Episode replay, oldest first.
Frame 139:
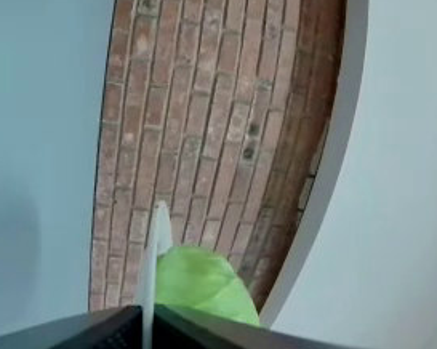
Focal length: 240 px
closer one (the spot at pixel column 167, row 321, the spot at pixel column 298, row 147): the spot at pixel column 167, row 321
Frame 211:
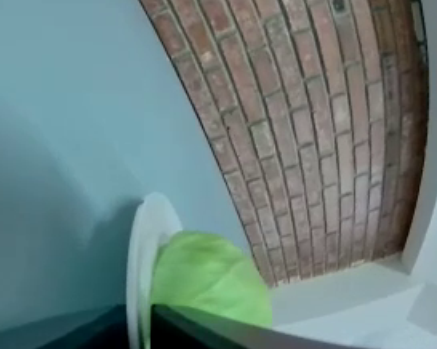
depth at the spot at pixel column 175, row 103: 0.432 m
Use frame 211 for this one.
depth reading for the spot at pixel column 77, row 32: 0.155 m
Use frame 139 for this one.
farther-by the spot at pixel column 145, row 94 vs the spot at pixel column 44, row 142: 0.348 m
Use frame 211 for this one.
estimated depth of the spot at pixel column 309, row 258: 0.999 m
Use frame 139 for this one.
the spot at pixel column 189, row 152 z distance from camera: 0.669 m
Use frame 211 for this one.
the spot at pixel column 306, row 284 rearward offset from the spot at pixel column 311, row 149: 0.347 m
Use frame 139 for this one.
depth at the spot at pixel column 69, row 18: 0.257 m
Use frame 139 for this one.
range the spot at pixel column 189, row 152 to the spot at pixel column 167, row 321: 0.600 m
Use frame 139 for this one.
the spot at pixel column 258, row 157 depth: 0.734 m
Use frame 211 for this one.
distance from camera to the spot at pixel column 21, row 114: 0.083 m
